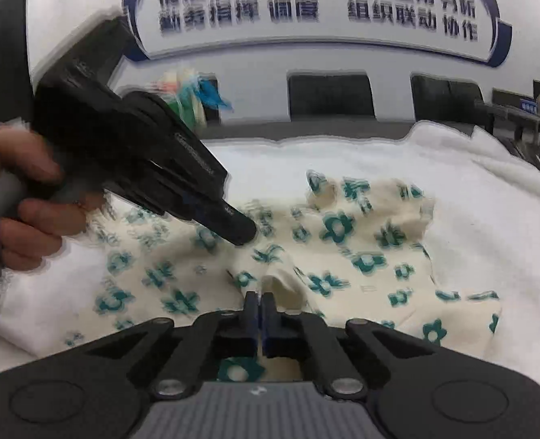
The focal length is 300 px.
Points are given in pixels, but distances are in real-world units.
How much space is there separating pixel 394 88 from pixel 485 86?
3.300 ft

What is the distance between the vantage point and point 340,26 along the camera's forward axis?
6.796 feet

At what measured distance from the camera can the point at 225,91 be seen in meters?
2.398

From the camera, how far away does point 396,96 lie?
229.3 centimetres

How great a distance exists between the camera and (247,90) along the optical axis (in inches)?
93.86

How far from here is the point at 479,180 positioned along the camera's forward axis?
0.436 metres

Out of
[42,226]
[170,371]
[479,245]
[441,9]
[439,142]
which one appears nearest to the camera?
[170,371]

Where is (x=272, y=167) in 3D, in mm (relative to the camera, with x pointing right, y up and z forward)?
(5, 90, 520)

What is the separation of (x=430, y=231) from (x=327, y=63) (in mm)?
2346

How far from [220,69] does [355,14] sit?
4.087ft

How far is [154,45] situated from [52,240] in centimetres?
275.2

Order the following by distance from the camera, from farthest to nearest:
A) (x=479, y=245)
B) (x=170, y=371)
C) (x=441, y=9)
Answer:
(x=441, y=9), (x=479, y=245), (x=170, y=371)

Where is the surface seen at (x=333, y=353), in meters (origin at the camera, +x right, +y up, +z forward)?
(0.016, -0.033, 0.068)

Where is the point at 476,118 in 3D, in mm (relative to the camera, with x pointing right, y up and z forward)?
(1103, 545, 1267)

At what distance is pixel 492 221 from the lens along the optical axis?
12.40 inches

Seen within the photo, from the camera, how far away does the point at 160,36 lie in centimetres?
218.0

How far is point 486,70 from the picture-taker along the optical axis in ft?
6.761

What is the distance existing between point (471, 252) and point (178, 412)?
12.53 inches

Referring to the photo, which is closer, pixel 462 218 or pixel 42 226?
pixel 42 226

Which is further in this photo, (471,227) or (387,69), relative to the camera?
(387,69)

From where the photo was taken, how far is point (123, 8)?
201.7 cm

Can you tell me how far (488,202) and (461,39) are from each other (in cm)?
268.5

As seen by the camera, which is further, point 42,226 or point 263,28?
point 263,28
